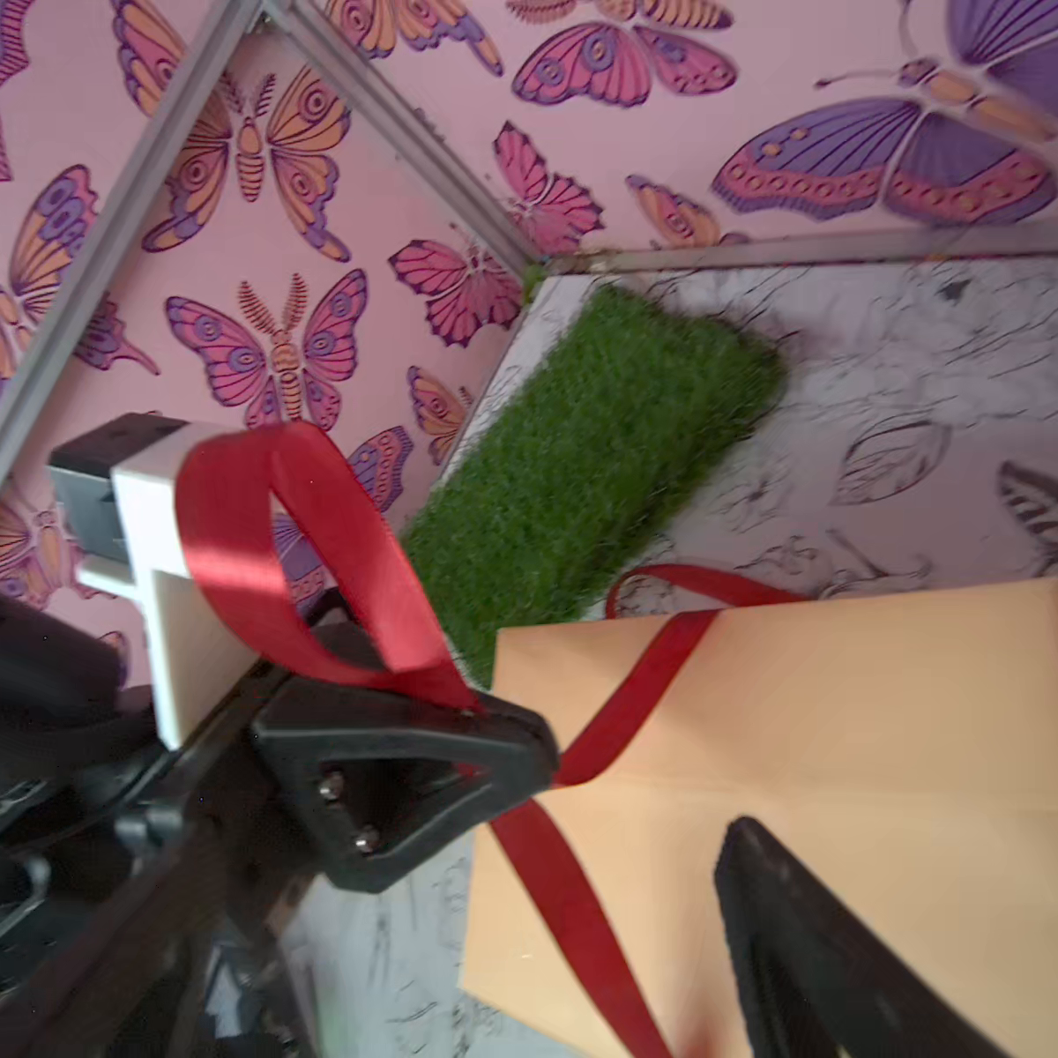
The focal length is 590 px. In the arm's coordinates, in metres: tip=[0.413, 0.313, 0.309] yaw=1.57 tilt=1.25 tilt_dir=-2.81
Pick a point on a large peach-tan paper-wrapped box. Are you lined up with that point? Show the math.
Large peach-tan paper-wrapped box: at (912, 733)
Where the gripper would land if lowered straight down: (939, 956)
Error right in the picture ≈ 0.043 m (as if seen from straight overhead; perspective puts the point's pixel left of the landing spot)
Error up in the picture ≈ 0.048 m
Picture right, in the arm's axes = (cos(yaw), sin(yaw)) = (cos(1.57), sin(1.57)) = (0.001, 1.000)
Picture up, in the arm's axes = (-sin(yaw), cos(yaw)) = (-1.000, 0.001)
Move = error right × picture right + error up × picture up = 0.043 × (0.001, 1.000) + 0.048 × (-1.000, 0.001) = (-0.048, 0.043) m
Target = tip + move = (0.413, 0.313) + (-0.048, 0.043) = (0.365, 0.356) m
Length of the move = √((-0.048)² + 0.043²) = 0.064 m
Lined up (within 0.02 m)? 0.064 ≥ 0.02, so no
